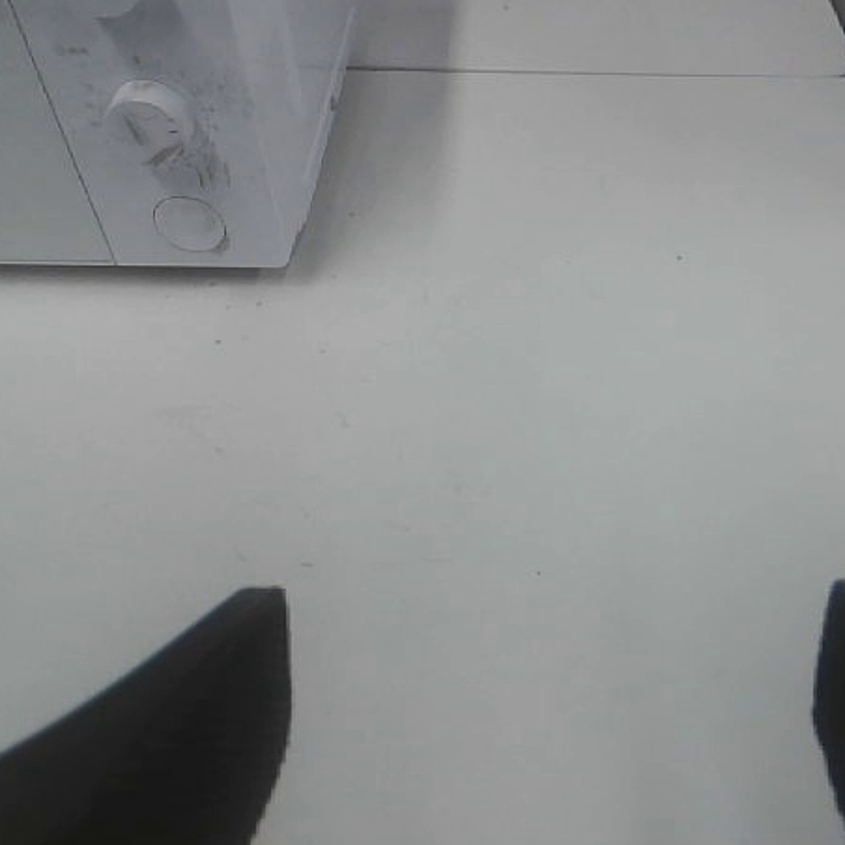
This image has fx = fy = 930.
**Picture the gripper moving 180 millimetres forward the way it points: would its fingertips end up past the microwave near [137, 128]?**
No

**Which direction should the gripper move sideways to line up with the round button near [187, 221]?**
left

**The microwave near [137, 128] needs to end up where the round button near [187, 221] is; how far left/right, up/down and forward/back should it go by the camera's axes? [mm]**
0 to the right / 31 down / 58 forward

